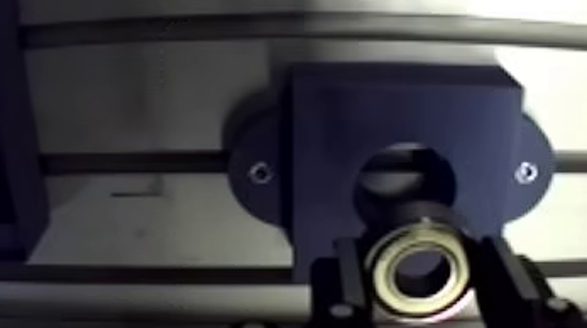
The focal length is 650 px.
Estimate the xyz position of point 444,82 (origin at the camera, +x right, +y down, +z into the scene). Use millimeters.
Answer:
(48, -26, 201)

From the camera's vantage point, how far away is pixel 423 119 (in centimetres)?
20.2

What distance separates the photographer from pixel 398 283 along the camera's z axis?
17.9 cm

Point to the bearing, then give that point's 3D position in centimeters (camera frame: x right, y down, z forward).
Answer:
(418, 269), at (3.6, 3.0, 18.2)

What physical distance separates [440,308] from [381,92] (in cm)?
6.8

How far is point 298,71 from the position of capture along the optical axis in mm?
208

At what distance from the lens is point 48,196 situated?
0.791 ft

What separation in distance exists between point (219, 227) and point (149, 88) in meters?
0.060

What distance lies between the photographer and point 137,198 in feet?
0.793

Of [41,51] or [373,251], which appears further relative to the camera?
[41,51]

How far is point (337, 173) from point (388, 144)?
1.9 cm

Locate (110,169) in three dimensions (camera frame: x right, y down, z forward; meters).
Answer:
(-0.069, 0.002, 0.239)

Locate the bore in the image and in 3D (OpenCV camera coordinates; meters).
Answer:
(406, 178), at (0.039, 0.005, 0.223)

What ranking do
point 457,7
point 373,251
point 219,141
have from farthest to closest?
point 219,141 → point 457,7 → point 373,251

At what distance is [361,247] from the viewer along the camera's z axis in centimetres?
17.5

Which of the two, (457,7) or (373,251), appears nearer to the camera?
(373,251)

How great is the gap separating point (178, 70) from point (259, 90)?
0.095ft

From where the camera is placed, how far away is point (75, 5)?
0.210 m

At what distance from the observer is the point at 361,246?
0.575 feet
